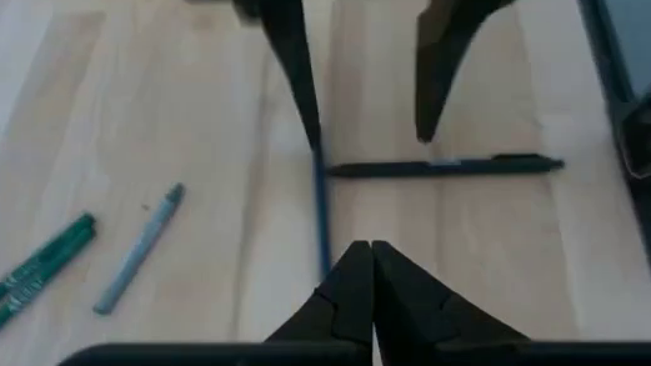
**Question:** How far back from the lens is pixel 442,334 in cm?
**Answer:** 5.9 cm.

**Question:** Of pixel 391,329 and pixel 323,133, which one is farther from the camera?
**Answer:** Pixel 323,133.

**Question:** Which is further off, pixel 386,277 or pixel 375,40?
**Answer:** Pixel 375,40.

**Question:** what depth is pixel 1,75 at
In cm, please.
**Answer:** 31.9 cm.

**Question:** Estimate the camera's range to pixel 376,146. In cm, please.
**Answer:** 26.3 cm.

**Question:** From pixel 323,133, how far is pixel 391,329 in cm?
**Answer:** 20.1 cm.

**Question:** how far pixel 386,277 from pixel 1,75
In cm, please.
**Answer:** 37.0 cm.

